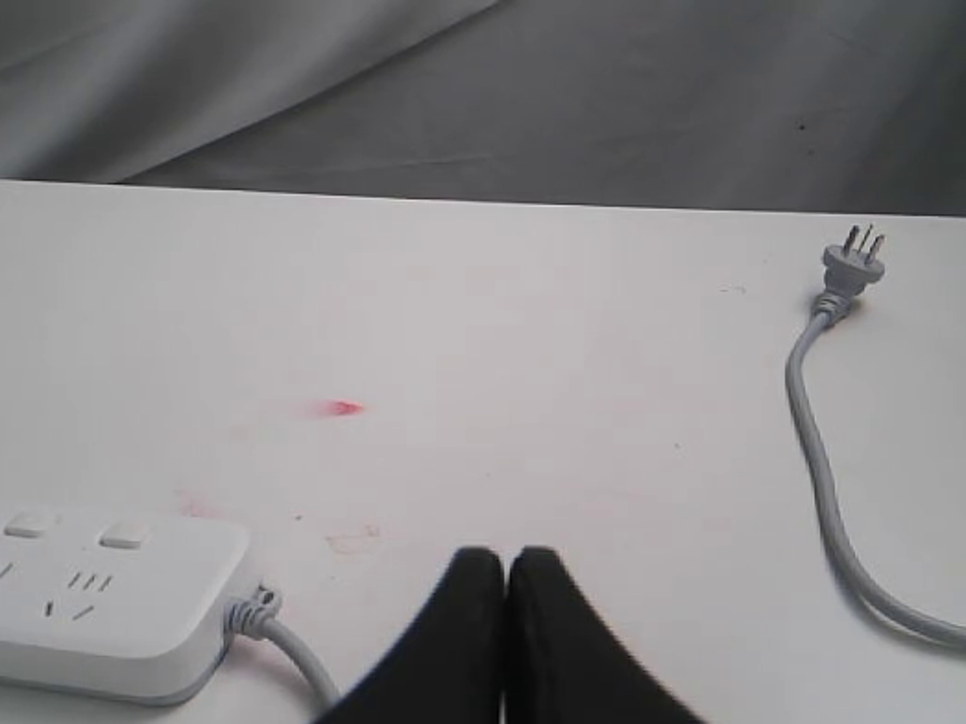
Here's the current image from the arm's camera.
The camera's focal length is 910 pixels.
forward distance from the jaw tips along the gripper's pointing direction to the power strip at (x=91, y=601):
17.9 centimetres
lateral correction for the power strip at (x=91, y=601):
Left
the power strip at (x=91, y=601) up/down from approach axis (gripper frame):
Down by 10.4 centimetres
